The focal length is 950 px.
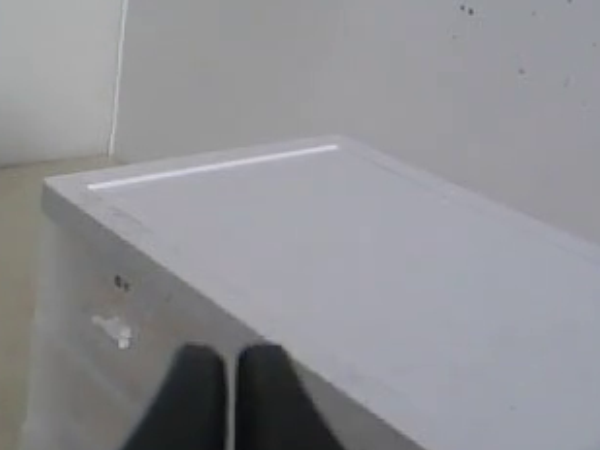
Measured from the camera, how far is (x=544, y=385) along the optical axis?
0.425 m

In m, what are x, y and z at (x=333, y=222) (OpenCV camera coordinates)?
(0.019, -0.002, 0.565)

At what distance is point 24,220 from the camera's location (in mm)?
1080

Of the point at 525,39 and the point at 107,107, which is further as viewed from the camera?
the point at 107,107

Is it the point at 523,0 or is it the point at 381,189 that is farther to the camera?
the point at 523,0

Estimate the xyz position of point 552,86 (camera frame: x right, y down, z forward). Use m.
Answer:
(0.206, -0.114, 0.790)

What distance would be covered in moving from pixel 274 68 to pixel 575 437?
0.690 meters

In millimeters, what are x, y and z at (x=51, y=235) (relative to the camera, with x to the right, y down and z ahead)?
(-143, 6, 546)

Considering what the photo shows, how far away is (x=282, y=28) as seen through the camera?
99.9 cm

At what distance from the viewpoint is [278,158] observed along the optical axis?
0.660m

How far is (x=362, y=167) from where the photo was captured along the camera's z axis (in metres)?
0.668

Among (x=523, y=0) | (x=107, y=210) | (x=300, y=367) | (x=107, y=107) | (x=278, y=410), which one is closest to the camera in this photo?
(x=278, y=410)

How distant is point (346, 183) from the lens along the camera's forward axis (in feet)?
2.073

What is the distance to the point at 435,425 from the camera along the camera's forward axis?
1.253ft

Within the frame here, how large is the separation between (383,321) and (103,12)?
0.811m

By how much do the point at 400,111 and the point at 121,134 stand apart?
47.8 centimetres

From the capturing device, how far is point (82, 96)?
1.192m

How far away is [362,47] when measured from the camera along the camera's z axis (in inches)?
36.42

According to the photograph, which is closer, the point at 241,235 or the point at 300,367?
the point at 300,367

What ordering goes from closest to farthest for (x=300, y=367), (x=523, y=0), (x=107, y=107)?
(x=300, y=367) → (x=523, y=0) → (x=107, y=107)

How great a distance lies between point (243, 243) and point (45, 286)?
13.1 cm

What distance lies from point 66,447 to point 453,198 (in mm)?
287

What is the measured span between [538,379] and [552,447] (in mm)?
53
